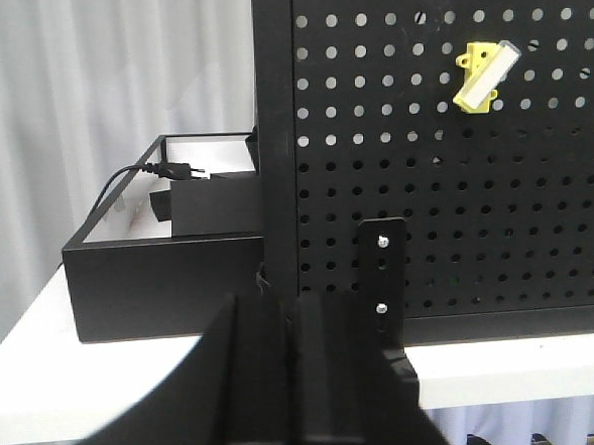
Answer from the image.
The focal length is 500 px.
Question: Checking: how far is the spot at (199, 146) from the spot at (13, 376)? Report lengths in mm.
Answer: I get 420 millimeters.

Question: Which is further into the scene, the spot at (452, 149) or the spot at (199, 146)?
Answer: It's the spot at (199, 146).

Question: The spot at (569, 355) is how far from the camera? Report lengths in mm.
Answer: Roughly 332 millimeters.

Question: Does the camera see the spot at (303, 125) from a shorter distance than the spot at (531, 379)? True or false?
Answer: true

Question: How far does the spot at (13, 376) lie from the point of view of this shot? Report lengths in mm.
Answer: 323 millimeters or so.

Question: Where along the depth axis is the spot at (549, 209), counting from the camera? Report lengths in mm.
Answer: 310 millimeters from the camera.

